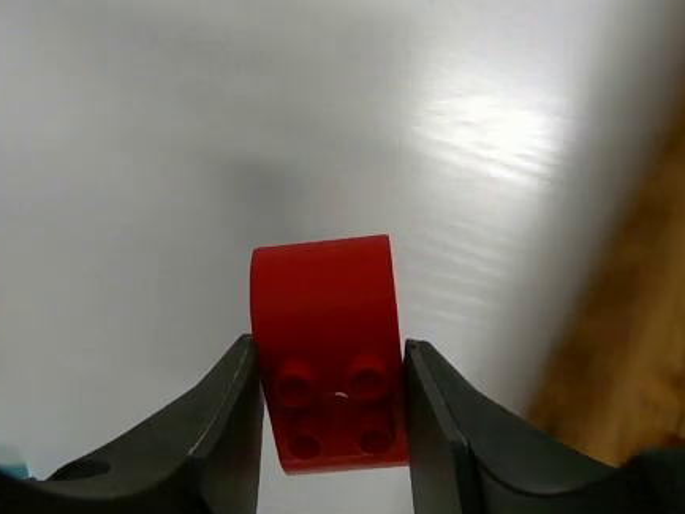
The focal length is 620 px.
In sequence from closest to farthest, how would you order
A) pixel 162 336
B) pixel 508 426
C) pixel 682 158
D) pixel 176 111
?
pixel 508 426 → pixel 682 158 → pixel 176 111 → pixel 162 336

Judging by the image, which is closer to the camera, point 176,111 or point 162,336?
point 176,111

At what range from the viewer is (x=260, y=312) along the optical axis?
0.426ft

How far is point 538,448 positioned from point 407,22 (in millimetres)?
157

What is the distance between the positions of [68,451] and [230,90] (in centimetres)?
15.6

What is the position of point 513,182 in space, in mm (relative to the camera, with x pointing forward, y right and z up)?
(214, 59, 26)

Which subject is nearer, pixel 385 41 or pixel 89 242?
pixel 385 41

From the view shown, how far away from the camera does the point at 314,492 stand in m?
0.247

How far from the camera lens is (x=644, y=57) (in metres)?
0.202

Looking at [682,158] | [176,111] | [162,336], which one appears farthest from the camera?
[162,336]

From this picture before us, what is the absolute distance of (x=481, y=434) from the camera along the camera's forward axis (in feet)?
0.284

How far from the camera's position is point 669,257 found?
0.169m

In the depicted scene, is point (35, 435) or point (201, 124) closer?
point (201, 124)

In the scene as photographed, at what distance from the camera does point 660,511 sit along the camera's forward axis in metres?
0.036

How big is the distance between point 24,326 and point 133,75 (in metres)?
0.104

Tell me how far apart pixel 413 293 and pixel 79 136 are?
0.424 feet

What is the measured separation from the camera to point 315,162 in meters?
0.214

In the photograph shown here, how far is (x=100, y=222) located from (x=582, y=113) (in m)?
0.171

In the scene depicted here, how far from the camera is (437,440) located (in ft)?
0.313

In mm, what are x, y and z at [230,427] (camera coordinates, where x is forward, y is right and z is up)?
(94, -17, -26)

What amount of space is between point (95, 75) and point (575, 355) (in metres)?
0.190

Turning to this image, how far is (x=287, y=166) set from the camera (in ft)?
0.706

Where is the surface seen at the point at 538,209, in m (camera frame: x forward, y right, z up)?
(0.216, 0.068, 0.017)
